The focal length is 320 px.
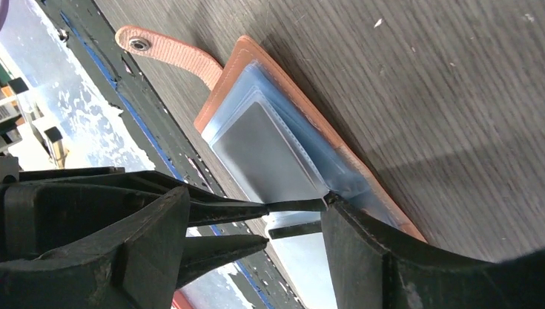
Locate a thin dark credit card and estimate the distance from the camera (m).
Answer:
(296, 206), 0.159 m

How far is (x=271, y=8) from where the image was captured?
124mm

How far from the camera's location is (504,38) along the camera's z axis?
8.1 centimetres

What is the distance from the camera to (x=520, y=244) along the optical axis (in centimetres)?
10.6

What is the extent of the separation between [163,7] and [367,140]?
0.423 ft

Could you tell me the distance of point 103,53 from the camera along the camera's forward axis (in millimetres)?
260

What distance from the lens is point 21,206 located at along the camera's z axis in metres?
0.101

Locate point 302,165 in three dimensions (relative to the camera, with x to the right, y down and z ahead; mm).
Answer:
(13, 5, 140)

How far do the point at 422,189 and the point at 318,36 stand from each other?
6.8cm

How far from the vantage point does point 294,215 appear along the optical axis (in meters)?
0.170

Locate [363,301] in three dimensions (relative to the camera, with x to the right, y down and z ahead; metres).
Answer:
(0.026, 0.042, 0.091)

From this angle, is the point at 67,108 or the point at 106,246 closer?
the point at 106,246

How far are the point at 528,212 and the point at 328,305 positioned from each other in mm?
124

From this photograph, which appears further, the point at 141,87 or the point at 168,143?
the point at 168,143

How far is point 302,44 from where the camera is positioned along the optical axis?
0.123m

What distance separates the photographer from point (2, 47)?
0.581 meters

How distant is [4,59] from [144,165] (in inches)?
21.88

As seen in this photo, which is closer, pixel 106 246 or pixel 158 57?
pixel 106 246
